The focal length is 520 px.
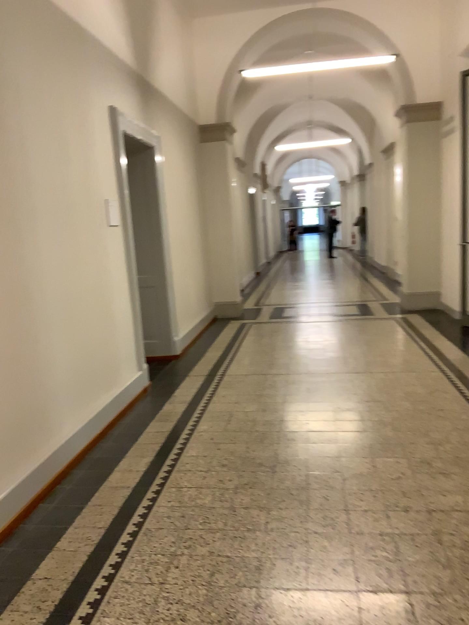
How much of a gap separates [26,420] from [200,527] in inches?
45.0

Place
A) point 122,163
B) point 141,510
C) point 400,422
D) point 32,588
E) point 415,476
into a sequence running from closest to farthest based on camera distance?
point 32,588
point 141,510
point 415,476
point 400,422
point 122,163

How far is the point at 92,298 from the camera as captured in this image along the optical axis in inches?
153

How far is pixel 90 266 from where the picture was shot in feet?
12.7

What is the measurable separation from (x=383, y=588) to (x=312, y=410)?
200 centimetres

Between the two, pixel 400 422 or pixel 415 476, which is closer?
pixel 415 476

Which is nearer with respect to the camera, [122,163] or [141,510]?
[141,510]

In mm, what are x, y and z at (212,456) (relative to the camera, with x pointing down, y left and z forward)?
(936, 147, 3357)

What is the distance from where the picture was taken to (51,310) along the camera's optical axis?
3250 millimetres

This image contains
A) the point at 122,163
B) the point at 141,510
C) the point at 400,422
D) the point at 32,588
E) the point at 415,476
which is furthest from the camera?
the point at 122,163

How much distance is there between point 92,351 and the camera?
3838mm

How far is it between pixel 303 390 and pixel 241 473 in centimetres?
155

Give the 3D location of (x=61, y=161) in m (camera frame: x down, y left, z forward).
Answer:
(-0.99, 1.15, 3.47)

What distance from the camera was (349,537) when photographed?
2.43m

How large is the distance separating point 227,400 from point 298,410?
64 cm

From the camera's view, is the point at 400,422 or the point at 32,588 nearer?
the point at 32,588

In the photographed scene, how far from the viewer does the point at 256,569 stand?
7.38 ft

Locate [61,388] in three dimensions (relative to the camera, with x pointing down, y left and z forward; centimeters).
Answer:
(49, 111, 333)

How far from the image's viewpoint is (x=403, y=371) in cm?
491

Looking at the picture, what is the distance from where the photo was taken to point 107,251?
166 inches

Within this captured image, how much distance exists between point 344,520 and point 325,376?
2.38 metres

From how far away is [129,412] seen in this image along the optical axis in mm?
4309

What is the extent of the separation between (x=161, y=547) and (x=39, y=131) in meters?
2.47
